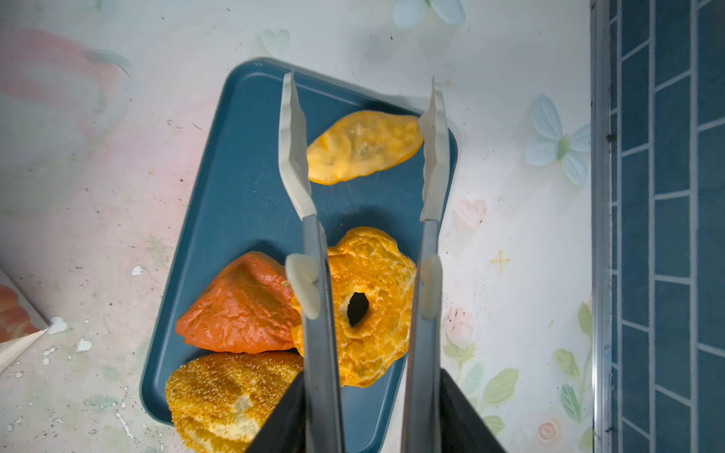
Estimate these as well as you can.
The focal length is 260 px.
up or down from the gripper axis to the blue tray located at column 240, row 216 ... down
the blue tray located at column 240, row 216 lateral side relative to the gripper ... left
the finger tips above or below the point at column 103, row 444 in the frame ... above
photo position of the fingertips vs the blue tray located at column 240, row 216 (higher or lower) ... lower
